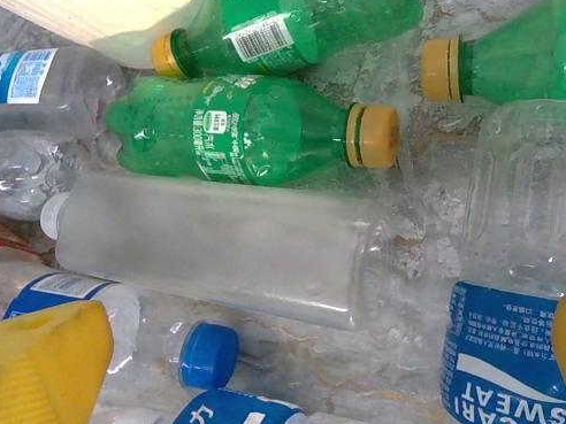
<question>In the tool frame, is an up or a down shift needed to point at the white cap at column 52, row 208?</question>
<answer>down</answer>
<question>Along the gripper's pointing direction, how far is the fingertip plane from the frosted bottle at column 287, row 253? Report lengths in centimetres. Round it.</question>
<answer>9 cm</answer>
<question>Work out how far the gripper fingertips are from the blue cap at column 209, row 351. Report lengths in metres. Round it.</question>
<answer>0.15 m</answer>
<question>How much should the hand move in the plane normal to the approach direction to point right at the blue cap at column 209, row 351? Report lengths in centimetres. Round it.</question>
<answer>left by 6 cm / down by 11 cm</answer>
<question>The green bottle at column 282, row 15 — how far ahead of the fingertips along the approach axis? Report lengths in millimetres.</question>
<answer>168 mm</answer>
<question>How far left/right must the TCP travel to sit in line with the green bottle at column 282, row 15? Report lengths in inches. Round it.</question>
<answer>left by 1 in</answer>
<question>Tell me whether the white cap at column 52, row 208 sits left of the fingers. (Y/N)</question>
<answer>Y</answer>
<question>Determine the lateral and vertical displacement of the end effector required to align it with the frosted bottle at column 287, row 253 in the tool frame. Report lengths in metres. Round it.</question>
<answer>left by 0.02 m / down by 0.05 m</answer>
